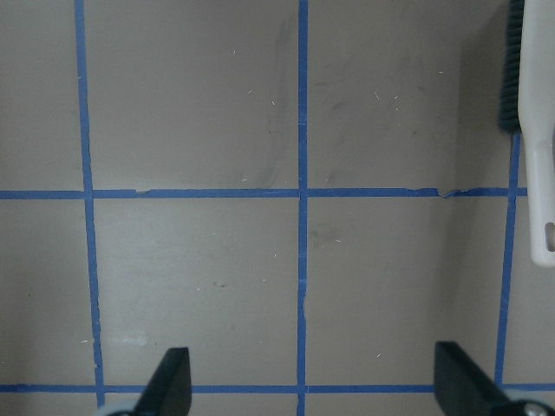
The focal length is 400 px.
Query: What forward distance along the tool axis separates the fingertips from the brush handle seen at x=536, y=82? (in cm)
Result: About 24.5 cm, forward only.
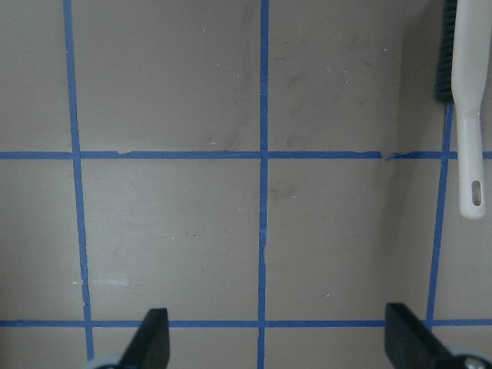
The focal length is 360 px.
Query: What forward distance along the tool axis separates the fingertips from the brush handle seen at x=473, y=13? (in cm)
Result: About 25.2 cm, forward only.
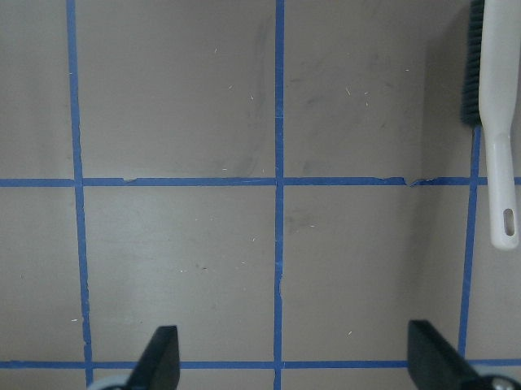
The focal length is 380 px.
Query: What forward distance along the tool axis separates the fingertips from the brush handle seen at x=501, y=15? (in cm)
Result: About 25.1 cm, forward only.
